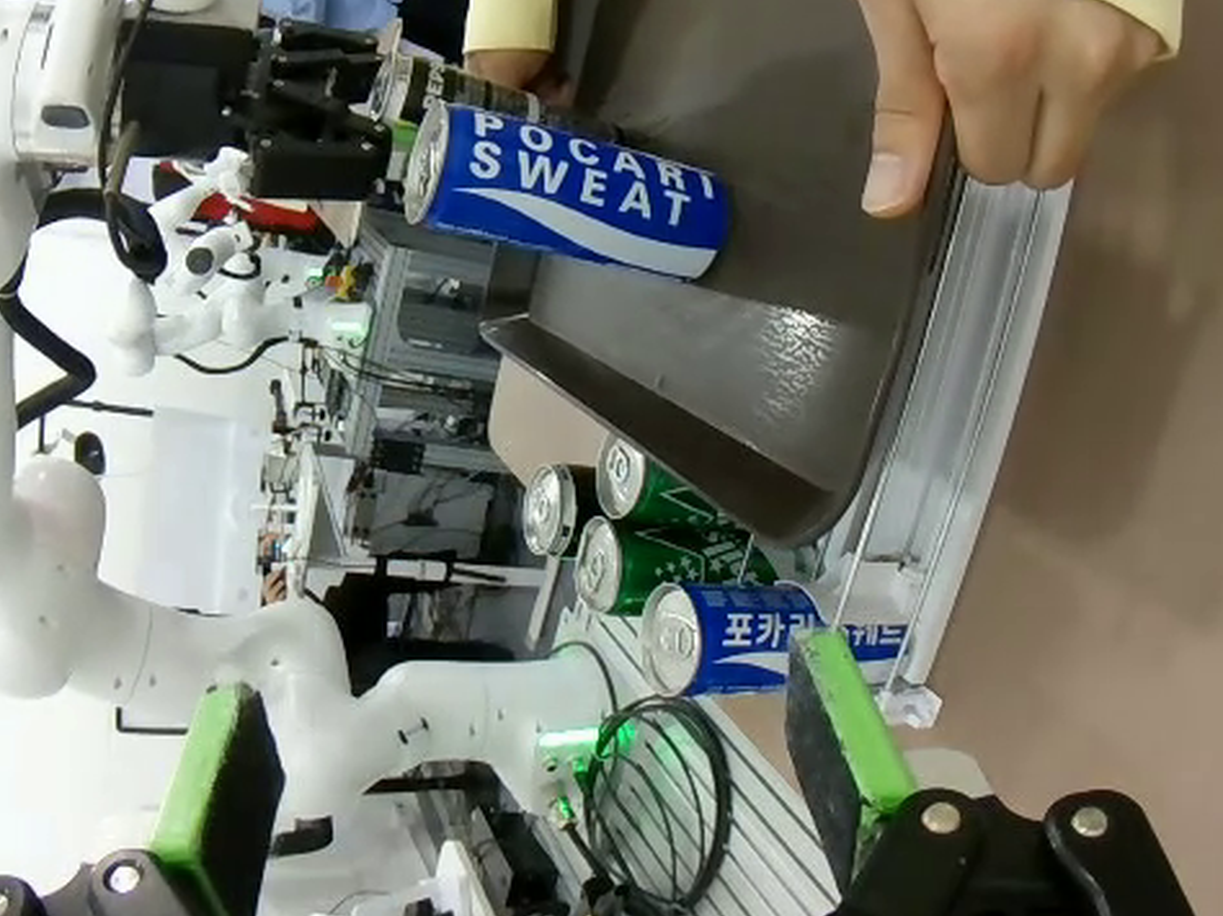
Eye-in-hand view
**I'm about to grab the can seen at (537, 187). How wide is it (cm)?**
Approximately 5.0 centimeters

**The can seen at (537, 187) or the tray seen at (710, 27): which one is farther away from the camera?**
The tray

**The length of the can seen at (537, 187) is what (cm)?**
Approximately 14.4 centimeters

